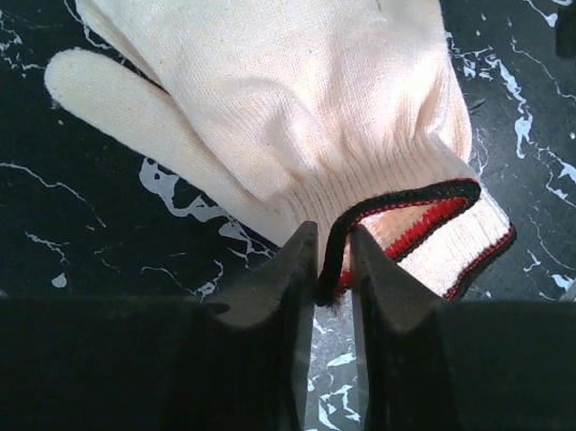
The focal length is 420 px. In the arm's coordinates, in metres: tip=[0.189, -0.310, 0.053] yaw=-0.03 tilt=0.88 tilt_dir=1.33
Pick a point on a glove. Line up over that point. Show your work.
Glove: at (311, 105)
Where the gripper would land: (332, 232)
Offset right in the image ≈ -0.003 m
Offset up in the image ≈ 0.048 m
Image right, in the arm's axes = (cos(yaw), sin(yaw)) = (cos(-0.03), sin(-0.03)) = (1.000, -0.030)
Image up, in the arm's axes = (-sin(yaw), cos(yaw)) = (0.030, 1.000)
Move = offset right × image right + offset up × image up = -0.003 × (1.000, -0.030) + 0.048 × (0.030, 1.000) = (-0.002, 0.048) m
Goal = tip + move = (0.189, -0.310) + (-0.002, 0.048) = (0.187, -0.262) m
Distance to move = √((-0.002)² + 0.048²) = 0.048 m
Lined up to begin with (within 0.02 m)? 0.048 ≥ 0.02, so no
